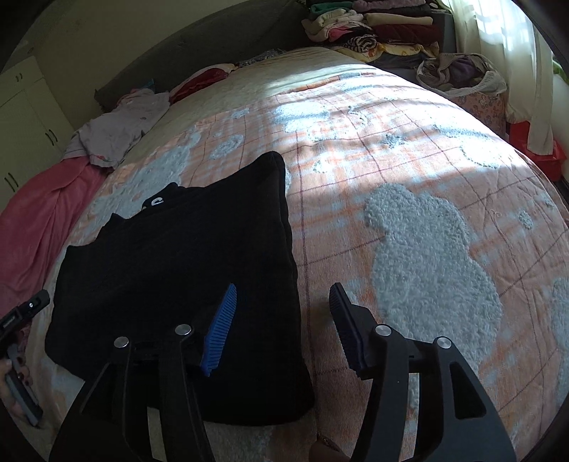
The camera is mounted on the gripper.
<question>Depth estimate for the spot at pixel [394, 223], please.</question>
<answer>It's 14.7 centimetres away.</answer>
<question>How far is the spot at pixel [435, 283] from where the picture was taken?</question>
<answer>Approximately 11.0 centimetres.</answer>
<question>I'd like to know the distance between the spot at pixel [260, 206] and the spot at pixel [435, 283].</question>
<answer>About 14.5 centimetres apart.</answer>
<question>Check whether the distance from the camera to the spot at pixel [282, 283] is below 30 centimetres. (yes/no)</question>
<answer>Yes.</answer>
<question>Let me know the depth of the spot at pixel [249, 68].</question>
<answer>Depth: 102.5 centimetres.</answer>
<question>How far back from the lens is the spot at pixel [260, 206]?</question>
<answer>18.1 centimetres.</answer>
<question>How far does the spot at pixel [377, 354] lie from the point of view of this shot?</question>
<answer>Around 6.4 centimetres.</answer>
